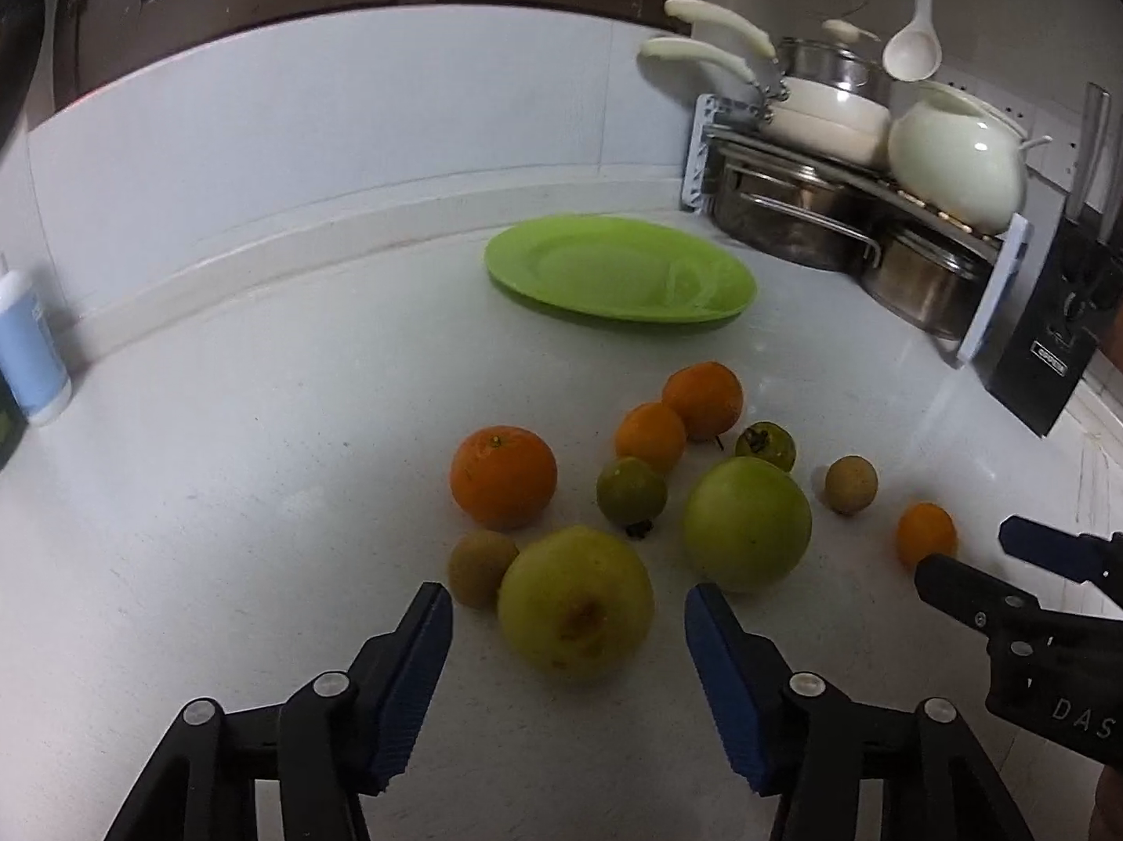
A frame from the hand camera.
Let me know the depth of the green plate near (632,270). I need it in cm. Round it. ~38 cm.
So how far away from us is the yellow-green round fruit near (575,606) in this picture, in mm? ~124 mm.
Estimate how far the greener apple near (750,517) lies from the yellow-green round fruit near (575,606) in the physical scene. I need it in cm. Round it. ~7 cm.
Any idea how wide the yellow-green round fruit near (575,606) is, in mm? ~43 mm.
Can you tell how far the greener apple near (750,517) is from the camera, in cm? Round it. ~15 cm.
